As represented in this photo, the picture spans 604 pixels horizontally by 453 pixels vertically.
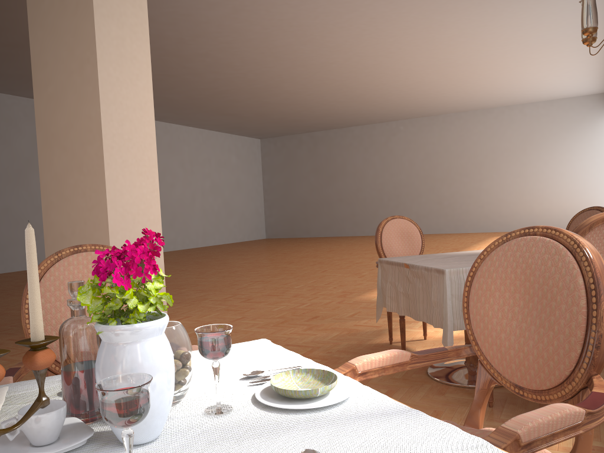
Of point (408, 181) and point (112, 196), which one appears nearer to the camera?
point (112, 196)

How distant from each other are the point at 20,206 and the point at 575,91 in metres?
15.0

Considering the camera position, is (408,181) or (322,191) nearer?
(408,181)

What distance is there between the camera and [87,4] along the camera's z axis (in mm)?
4573

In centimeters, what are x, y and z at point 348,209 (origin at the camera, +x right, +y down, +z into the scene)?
(172, -86, 1937)

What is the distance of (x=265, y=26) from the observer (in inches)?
330

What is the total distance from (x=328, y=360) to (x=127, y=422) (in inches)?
119

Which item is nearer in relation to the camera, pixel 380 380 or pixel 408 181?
pixel 380 380

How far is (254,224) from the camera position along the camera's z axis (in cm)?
2048

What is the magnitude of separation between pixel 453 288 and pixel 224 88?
35.2 ft

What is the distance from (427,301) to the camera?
274cm

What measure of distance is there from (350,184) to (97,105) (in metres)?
15.1

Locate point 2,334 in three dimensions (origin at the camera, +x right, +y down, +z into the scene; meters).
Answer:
(-2.82, 0.95, 4.93)

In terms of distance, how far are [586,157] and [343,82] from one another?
8284 mm

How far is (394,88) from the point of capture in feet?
43.7

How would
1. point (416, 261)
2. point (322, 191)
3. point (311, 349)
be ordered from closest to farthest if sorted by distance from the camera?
point (416, 261), point (311, 349), point (322, 191)

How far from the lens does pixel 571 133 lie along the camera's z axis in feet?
51.7

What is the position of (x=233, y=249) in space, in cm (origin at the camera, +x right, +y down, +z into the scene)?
(-203, 49, 1558)

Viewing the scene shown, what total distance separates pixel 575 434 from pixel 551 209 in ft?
55.4

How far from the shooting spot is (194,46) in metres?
9.21

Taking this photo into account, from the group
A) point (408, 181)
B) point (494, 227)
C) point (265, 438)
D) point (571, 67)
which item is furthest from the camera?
point (408, 181)

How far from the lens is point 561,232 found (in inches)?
47.1

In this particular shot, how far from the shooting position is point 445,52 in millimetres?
10403
